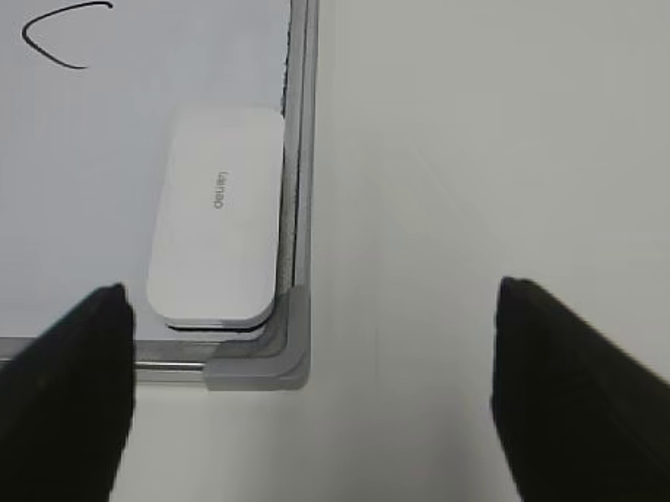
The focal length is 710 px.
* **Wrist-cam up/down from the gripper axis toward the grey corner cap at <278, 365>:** Down.
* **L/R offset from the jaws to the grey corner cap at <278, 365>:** 0.5 inches left.
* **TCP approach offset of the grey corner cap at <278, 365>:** 6.5 inches.
